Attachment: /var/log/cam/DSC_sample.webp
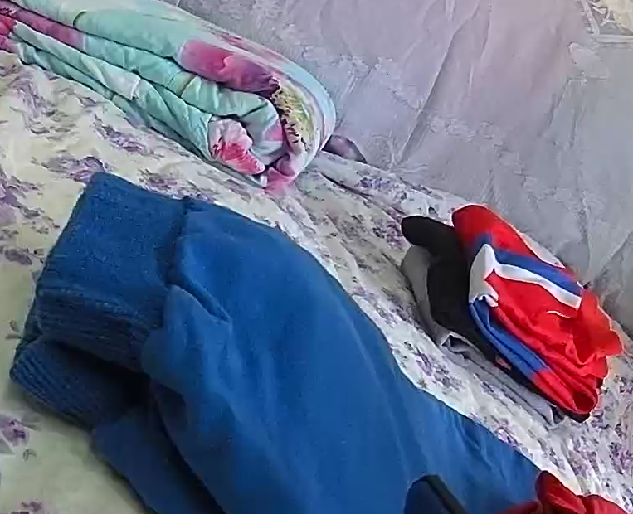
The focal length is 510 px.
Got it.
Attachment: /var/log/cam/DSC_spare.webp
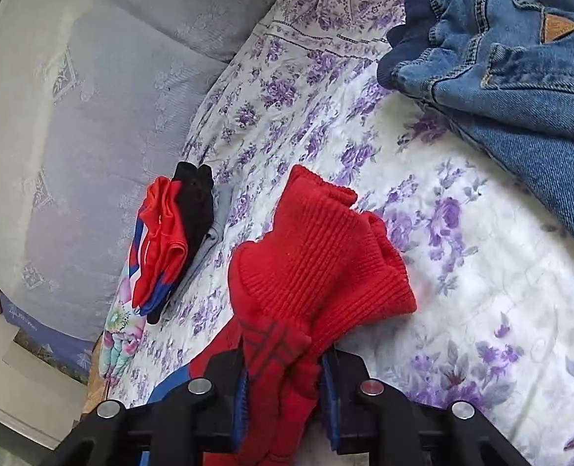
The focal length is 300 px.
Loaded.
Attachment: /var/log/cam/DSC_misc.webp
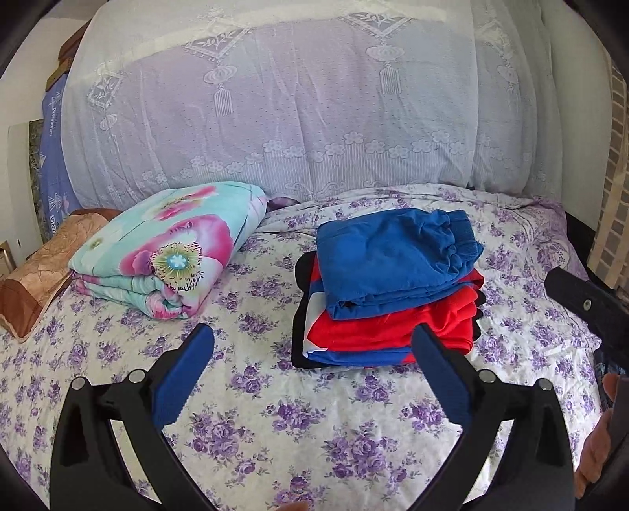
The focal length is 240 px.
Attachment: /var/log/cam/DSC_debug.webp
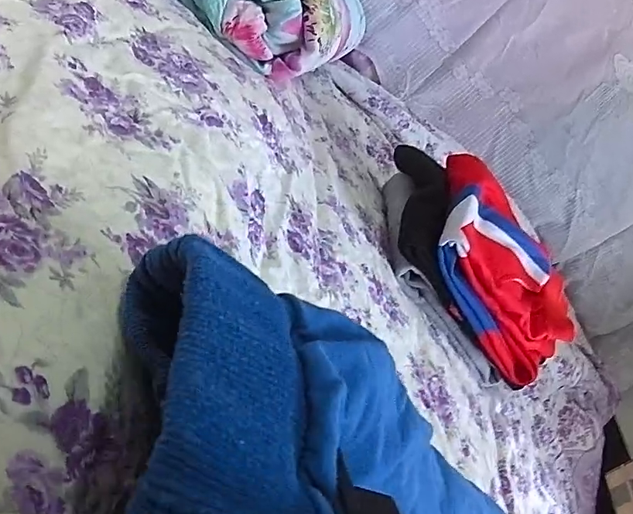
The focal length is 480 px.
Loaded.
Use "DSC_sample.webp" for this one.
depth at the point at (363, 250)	608 millimetres
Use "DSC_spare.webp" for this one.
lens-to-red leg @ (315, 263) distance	95 millimetres
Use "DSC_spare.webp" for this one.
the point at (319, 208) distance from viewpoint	95 millimetres
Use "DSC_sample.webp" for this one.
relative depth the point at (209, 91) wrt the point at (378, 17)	-345 millimetres
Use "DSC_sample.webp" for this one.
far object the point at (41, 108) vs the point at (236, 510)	the point at (41, 108)
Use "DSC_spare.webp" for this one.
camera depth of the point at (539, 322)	60 millimetres
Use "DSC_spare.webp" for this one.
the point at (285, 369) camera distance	91 millimetres
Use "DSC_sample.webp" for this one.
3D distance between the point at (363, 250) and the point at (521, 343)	217 millimetres
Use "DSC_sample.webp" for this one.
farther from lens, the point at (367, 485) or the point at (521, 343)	the point at (521, 343)
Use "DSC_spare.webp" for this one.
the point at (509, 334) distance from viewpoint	67 millimetres
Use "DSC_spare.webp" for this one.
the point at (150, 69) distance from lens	653 millimetres
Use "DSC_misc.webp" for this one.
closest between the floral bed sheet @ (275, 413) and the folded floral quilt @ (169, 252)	the floral bed sheet
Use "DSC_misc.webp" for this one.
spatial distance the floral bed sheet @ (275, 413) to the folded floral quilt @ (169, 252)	297 millimetres
